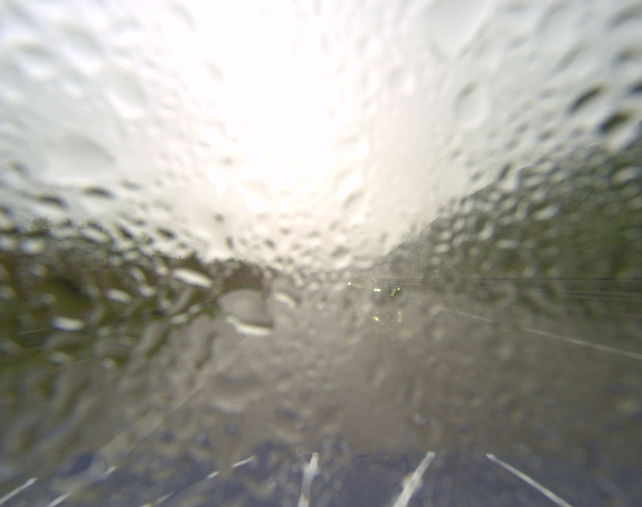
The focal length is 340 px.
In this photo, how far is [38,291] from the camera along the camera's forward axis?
41.5ft

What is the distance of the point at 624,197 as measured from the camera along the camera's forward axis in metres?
67.3

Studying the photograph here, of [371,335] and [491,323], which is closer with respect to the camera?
[371,335]

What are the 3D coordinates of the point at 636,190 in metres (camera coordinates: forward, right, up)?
(66.93, 59.94, 11.51)

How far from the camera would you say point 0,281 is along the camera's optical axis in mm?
11823

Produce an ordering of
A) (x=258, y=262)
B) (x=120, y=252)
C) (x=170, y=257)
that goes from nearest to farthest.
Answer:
(x=120, y=252) → (x=170, y=257) → (x=258, y=262)

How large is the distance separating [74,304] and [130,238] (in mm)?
14939

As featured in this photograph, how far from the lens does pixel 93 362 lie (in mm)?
7372

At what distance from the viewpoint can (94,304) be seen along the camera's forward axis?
47.1 feet

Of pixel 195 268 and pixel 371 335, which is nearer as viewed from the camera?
pixel 371 335

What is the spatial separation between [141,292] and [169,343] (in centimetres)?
1160

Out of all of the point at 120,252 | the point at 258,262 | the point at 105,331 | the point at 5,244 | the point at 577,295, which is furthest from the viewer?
the point at 258,262

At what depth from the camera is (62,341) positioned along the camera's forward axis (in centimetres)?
698

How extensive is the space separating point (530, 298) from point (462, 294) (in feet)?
27.6

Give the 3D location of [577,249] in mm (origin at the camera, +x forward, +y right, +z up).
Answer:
(50606, 37528, 277)

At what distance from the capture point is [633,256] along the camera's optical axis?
127 feet

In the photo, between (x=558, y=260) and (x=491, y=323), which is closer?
(x=491, y=323)

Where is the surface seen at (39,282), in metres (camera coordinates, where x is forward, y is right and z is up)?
(13.45, -11.37, -1.21)

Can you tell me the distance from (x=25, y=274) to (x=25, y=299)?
265 cm

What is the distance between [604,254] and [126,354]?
55.1m

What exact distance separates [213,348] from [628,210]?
74862mm

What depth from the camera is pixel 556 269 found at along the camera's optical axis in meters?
50.1

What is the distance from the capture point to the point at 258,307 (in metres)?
21.5
